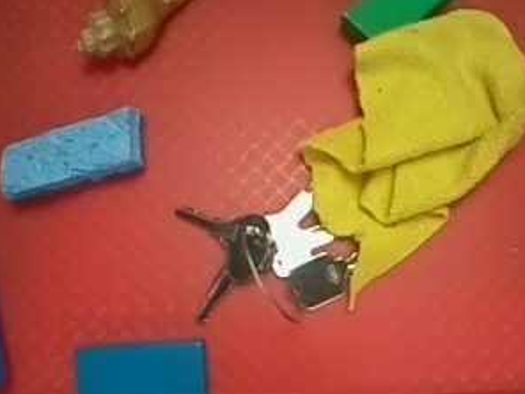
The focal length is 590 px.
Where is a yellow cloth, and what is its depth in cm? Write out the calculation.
Location: (449, 93)
Edges: (321, 223), (500, 24)
Size in the image = sqrt((500 - 321)^2 + (223 - 24)^2) = 268 px
Real size ≈ 12.7 cm
Depth = focal length * real size / size in the image = 590 * 12.7 / 268 = 28.0 cm
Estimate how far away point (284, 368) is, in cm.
27.9
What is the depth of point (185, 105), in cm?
28.6
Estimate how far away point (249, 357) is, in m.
0.279
